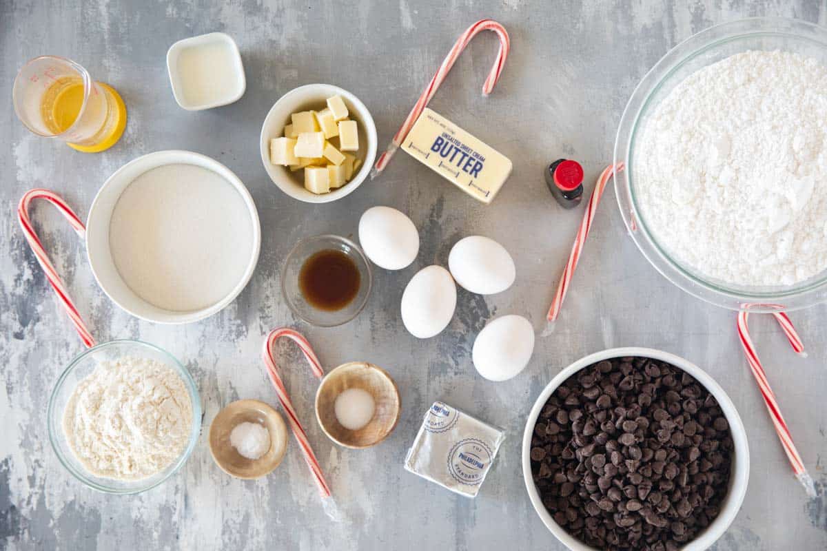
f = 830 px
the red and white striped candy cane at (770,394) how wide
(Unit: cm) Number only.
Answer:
5.1
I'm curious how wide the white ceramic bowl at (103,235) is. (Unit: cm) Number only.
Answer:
14.0
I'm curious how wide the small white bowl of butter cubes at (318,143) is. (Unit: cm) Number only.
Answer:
9.5
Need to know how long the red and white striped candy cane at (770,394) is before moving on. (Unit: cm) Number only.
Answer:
16.1
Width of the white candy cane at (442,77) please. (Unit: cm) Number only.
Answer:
4.6
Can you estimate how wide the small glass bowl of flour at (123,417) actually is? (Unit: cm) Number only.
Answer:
12.5
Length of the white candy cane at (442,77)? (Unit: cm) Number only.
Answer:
16.7
